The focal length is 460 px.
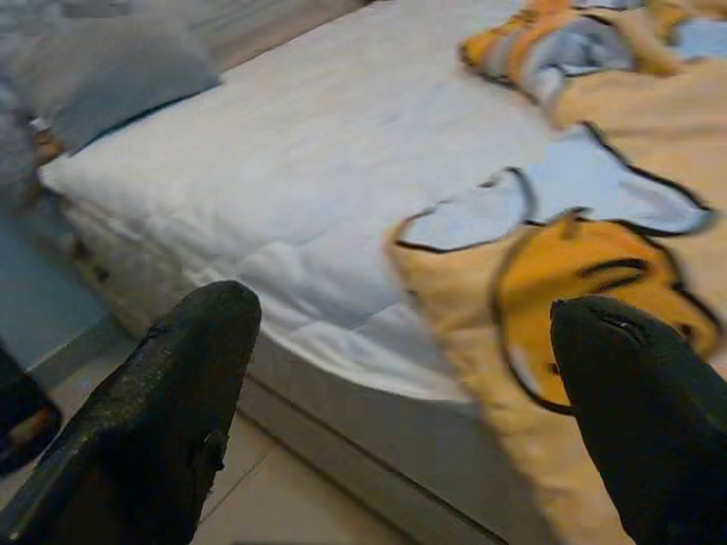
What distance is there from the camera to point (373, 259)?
430 mm

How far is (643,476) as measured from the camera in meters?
0.07

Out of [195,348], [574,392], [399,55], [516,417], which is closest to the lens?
[195,348]

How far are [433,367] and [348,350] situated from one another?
0.10m

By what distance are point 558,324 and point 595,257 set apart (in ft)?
0.67

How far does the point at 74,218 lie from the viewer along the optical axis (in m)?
0.97

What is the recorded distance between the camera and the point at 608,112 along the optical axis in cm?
38.2

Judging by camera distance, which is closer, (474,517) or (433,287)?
(433,287)

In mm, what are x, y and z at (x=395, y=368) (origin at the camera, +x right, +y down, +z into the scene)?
(24, 80, 402)

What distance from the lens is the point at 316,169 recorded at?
0.59 m

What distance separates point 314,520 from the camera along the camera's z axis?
836 millimetres

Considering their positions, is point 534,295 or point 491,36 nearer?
point 534,295

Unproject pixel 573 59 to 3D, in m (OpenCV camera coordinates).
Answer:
(0.225, -0.237, 0.504)

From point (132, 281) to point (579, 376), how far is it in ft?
3.15

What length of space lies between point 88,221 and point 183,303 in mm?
983

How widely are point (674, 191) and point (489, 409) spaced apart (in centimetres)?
18.5

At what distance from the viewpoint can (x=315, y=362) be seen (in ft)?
1.54

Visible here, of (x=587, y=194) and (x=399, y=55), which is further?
(x=399, y=55)

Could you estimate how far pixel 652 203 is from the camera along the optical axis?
296 millimetres

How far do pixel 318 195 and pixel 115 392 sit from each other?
1.622ft

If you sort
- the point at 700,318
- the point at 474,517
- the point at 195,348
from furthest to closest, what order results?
the point at 474,517, the point at 700,318, the point at 195,348

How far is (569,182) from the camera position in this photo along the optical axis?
1.161 feet

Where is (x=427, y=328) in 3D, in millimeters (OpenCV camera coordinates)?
(48, 43, 372)
